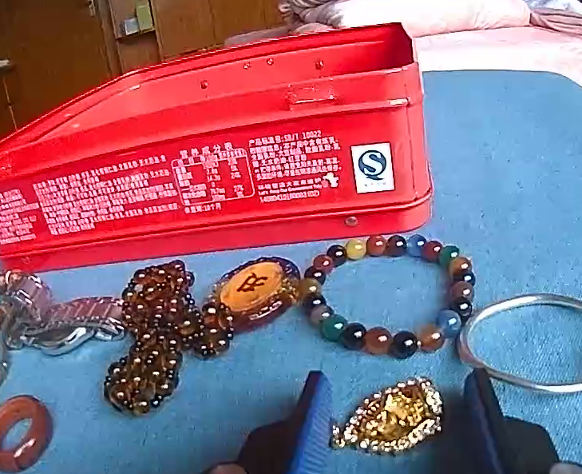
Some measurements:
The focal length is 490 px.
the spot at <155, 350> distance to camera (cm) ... 15.0
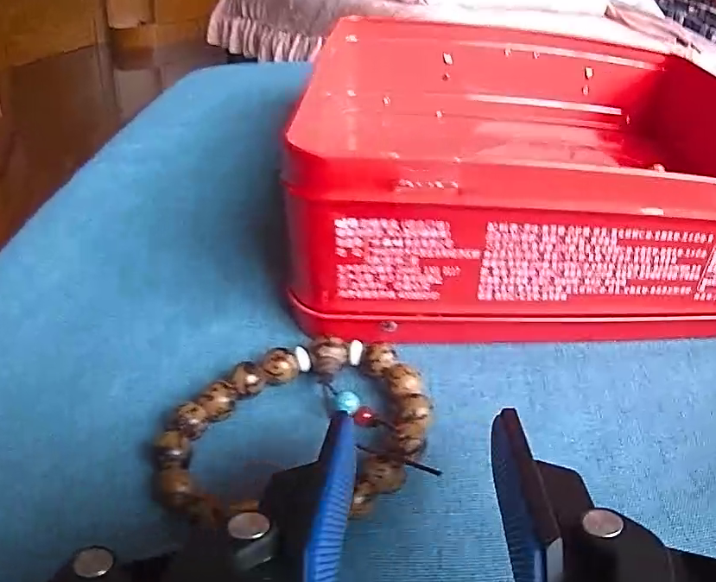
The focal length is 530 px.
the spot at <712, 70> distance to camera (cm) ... 122.9
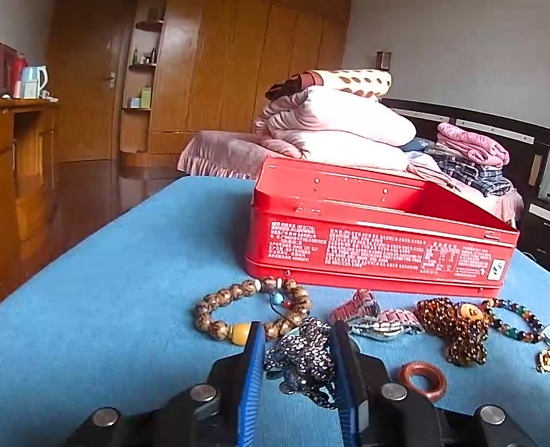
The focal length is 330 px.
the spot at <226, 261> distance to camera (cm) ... 27.5
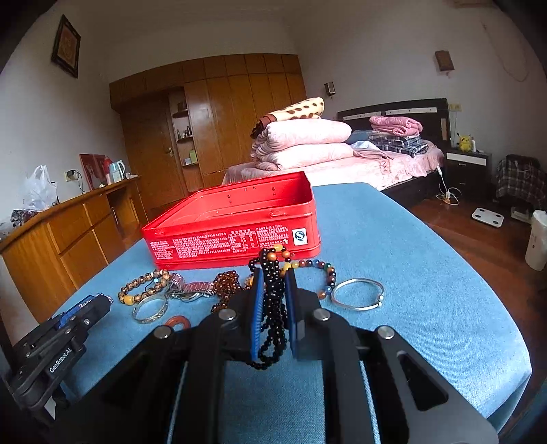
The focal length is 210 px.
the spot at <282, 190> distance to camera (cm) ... 44.8
